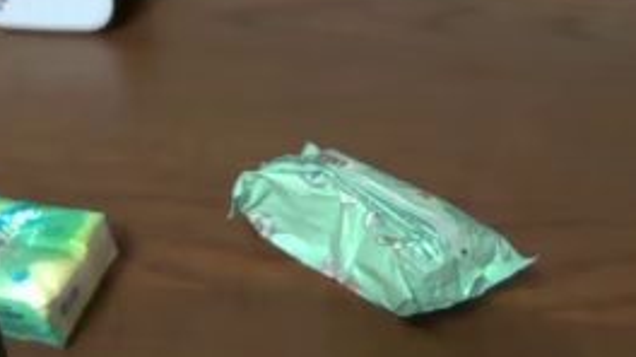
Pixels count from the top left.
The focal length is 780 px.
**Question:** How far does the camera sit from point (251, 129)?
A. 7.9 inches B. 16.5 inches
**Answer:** B. 16.5 inches

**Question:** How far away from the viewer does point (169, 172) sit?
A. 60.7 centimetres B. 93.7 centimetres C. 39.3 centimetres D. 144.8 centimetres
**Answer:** C. 39.3 centimetres

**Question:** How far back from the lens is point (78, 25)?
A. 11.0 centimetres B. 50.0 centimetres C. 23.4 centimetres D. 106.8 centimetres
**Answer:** B. 50.0 centimetres

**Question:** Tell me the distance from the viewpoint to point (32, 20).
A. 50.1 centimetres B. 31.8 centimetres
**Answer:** A. 50.1 centimetres

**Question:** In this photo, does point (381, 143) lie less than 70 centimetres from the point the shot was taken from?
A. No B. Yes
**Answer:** B. Yes

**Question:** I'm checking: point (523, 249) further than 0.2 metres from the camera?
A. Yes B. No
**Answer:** A. Yes

